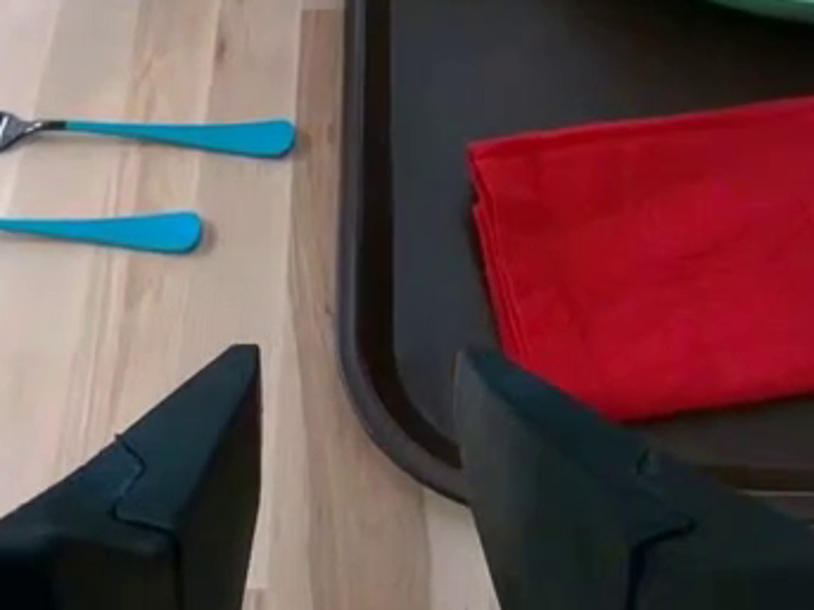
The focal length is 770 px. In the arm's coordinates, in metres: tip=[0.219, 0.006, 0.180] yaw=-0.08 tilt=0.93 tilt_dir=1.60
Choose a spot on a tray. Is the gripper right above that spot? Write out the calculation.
Tray: at (518, 34)
Going straight down, the gripper lands at: (404, 597)
Offset right in the picture ≈ 0.071 m
Offset up in the picture ≈ 0.243 m
Picture right, in the arm's axes = (cos(yaw), sin(yaw)) = (cos(-0.08), sin(-0.08)) = (0.997, -0.080)
Picture up, in the arm's axes = (-sin(yaw), cos(yaw)) = (0.080, 0.997)
Move = offset right × picture right + offset up × picture up = 0.071 × (0.997, -0.080) + 0.243 × (0.080, 0.997) = (0.090, 0.237) m
Goal = tip + move = (0.219, 0.006) + (0.090, 0.237) = (0.309, 0.243) m
Distance to move = √(0.090² + 0.237²) = 0.254 m
Lined up (within 0.02 m)? 0.254 ≥ 0.02, so no
